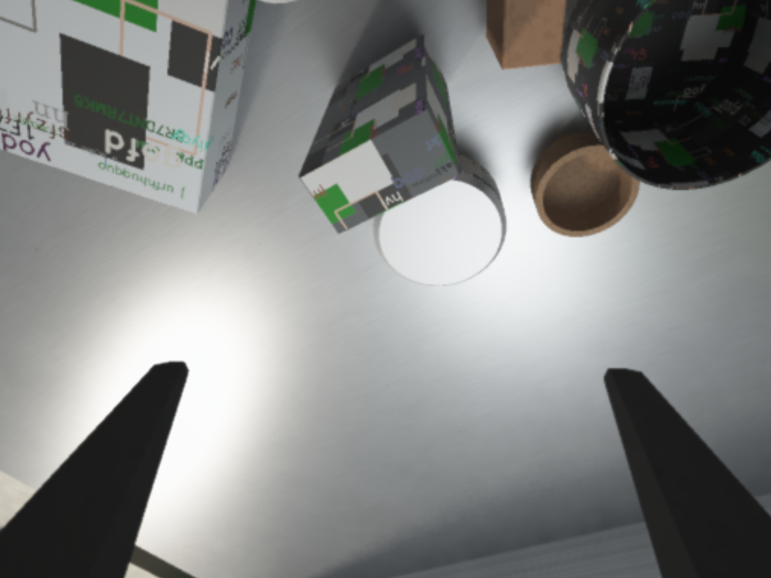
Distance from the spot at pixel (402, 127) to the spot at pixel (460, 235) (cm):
13.9
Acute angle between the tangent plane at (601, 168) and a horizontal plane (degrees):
0
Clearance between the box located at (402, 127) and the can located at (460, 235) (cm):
2.9
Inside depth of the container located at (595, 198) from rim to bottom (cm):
2.2
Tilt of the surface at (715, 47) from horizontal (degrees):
0
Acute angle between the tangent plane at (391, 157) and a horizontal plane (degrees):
0
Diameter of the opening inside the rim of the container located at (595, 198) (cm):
5.2
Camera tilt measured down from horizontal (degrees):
53
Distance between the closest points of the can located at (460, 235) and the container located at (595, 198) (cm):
1.9
